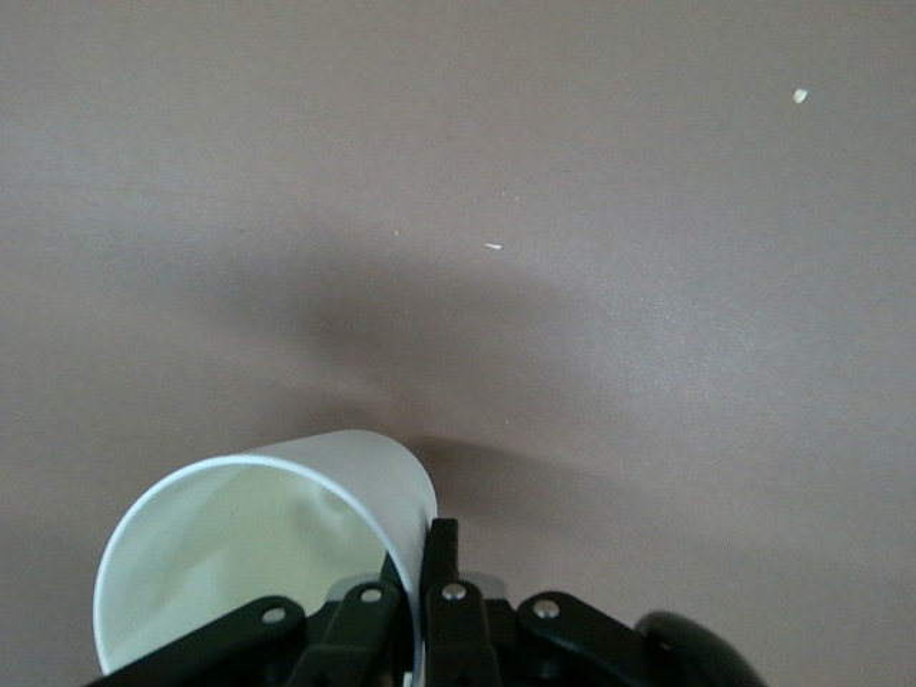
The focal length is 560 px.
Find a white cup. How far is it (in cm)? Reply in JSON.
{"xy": [291, 518], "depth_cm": 19.6}
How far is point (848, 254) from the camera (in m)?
0.20
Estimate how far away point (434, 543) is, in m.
0.14
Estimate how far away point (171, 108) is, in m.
0.23
